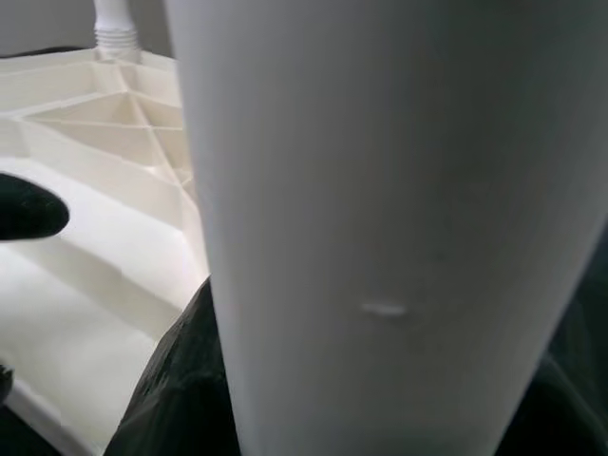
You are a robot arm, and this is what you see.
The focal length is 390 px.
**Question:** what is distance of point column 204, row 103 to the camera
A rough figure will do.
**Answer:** 5 centimeters or so.

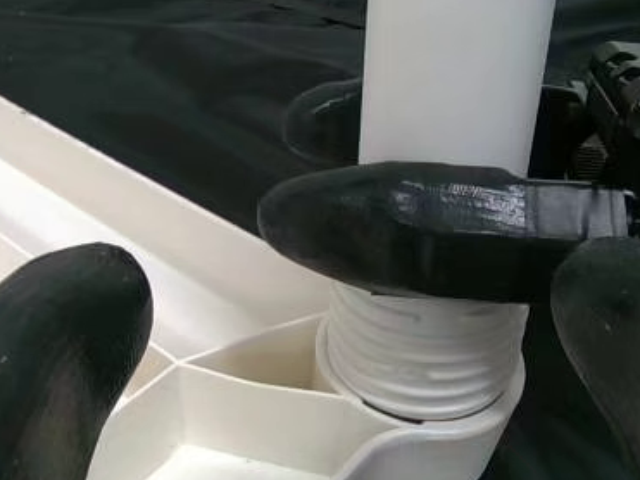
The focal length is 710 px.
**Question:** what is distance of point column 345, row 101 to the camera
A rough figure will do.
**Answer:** 20 centimeters or so.

